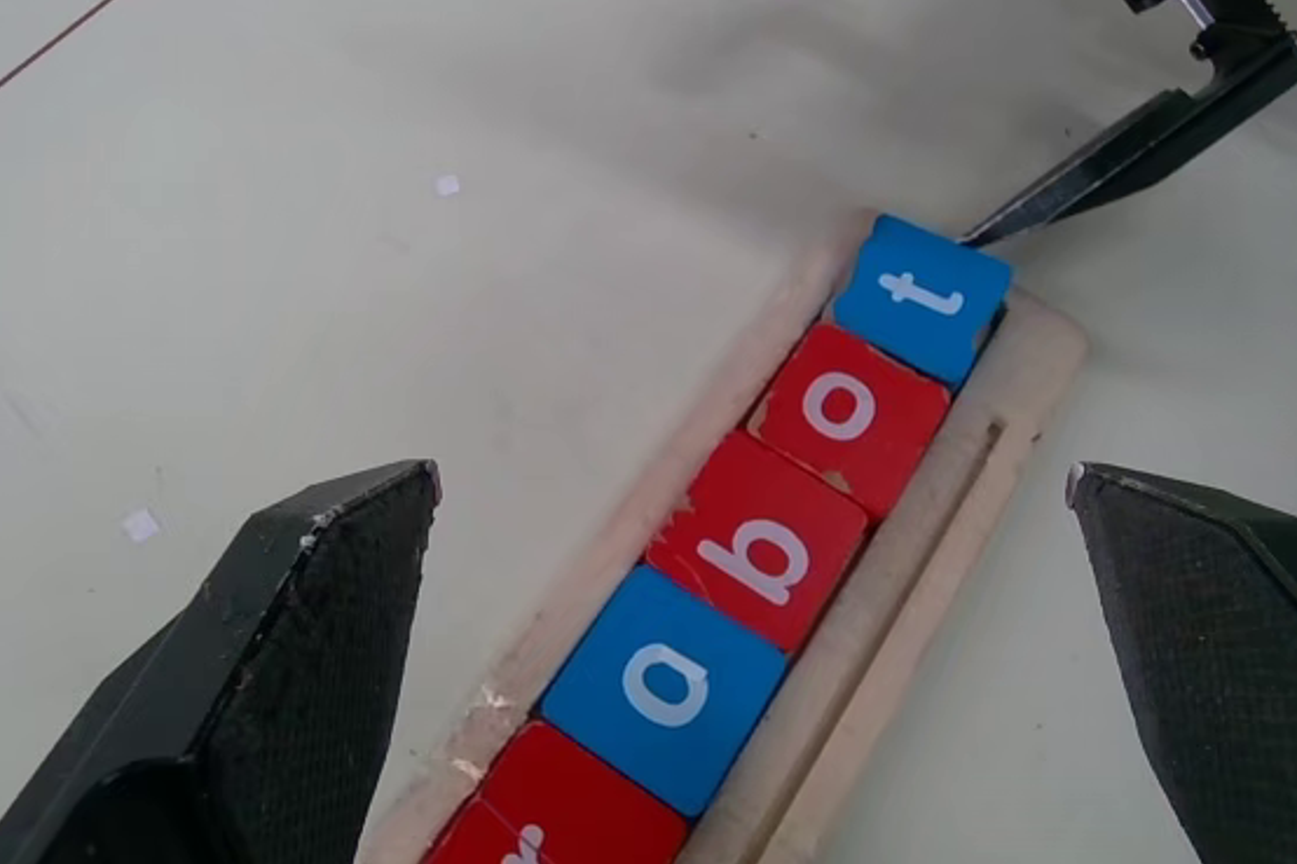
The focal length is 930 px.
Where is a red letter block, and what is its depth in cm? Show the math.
Pixel: (851, 413)
Endpoints: (778, 372), (918, 458)
Size in the image = √((918 - 778)² + (458 - 372)²) = 164 px
Physical size ≈ 3.1 cm
Distance from the camera = focal length × physical size / size in the image = 930 × 3.1 / 164 = 17.6 cm
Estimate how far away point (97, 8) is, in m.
0.209
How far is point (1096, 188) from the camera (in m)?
0.190
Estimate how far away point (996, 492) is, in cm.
17.7
